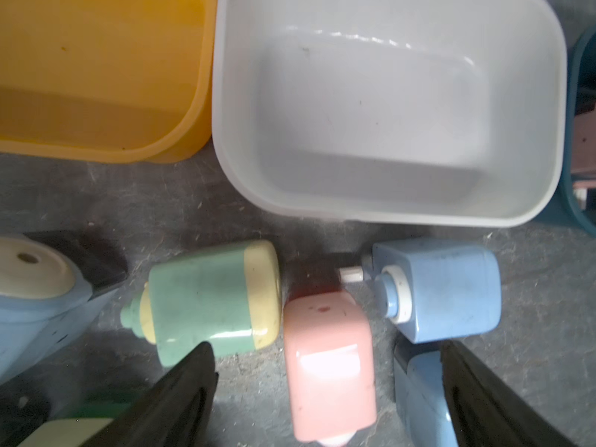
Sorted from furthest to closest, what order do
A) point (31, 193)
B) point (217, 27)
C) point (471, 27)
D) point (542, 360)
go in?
point (542, 360)
point (31, 193)
point (471, 27)
point (217, 27)

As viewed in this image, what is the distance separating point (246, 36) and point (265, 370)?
24.7 centimetres

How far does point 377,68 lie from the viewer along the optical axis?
21.4cm

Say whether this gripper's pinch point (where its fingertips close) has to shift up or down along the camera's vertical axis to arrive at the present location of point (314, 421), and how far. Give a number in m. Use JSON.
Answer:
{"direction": "down", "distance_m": 0.059}

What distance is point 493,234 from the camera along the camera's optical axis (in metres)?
0.229

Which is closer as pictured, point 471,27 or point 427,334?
point 427,334

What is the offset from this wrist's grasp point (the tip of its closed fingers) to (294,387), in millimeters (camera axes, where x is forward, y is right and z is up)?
(52, -12, -41)

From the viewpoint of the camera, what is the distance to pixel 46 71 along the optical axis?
0.665 ft

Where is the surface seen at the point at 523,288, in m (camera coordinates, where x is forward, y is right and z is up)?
(0.233, 0.231, -0.062)

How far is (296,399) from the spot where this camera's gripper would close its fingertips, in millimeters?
71

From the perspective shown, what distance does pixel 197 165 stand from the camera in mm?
213

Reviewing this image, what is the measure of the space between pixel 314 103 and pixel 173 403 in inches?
8.10

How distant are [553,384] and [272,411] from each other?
0.290 metres

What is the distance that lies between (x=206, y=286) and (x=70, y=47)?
0.206m

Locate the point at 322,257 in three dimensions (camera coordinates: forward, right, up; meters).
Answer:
(0.221, 0.023, -0.028)

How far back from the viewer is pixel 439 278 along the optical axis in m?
0.147

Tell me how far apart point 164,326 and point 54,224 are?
14.3 cm

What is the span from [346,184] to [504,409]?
17.8 centimetres

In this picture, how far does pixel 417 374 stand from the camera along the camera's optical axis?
7.15 inches

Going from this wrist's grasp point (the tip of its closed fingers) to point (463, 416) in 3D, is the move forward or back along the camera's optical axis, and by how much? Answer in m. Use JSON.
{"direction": "back", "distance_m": 0.023}

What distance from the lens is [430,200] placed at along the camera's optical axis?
22.1 cm

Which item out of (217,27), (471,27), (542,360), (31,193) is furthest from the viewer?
(542,360)

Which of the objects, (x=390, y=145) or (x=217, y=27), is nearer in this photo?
(x=217, y=27)

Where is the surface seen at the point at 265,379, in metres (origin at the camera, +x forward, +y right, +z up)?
(0.223, -0.026, -0.125)

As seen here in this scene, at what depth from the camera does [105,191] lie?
0.693 ft

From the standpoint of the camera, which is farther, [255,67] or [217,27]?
[255,67]

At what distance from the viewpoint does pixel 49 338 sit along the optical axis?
16.5cm
